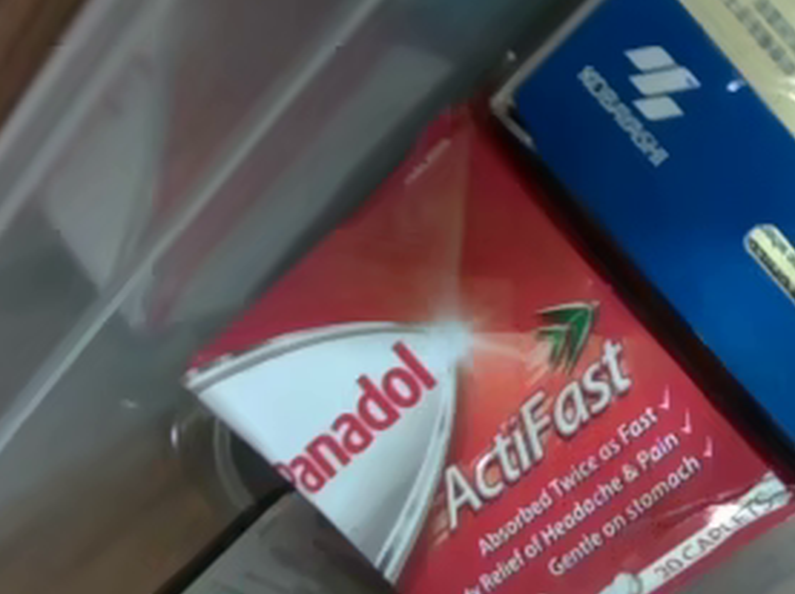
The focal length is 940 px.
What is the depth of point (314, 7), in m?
0.173
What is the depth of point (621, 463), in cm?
14.4
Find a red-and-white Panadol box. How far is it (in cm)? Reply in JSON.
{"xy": [452, 388], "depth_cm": 14.6}
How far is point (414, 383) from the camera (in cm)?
14.7
